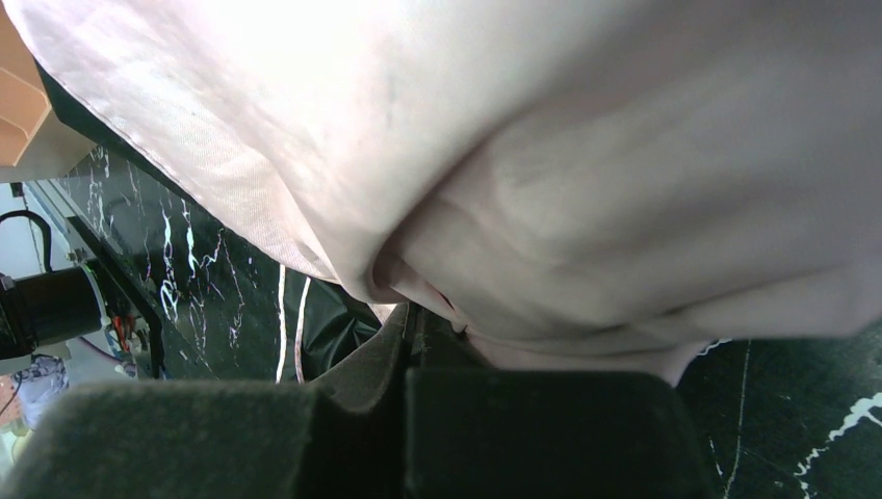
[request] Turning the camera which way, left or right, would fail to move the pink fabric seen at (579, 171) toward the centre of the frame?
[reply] Left
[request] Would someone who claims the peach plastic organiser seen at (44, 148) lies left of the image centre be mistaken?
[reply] No
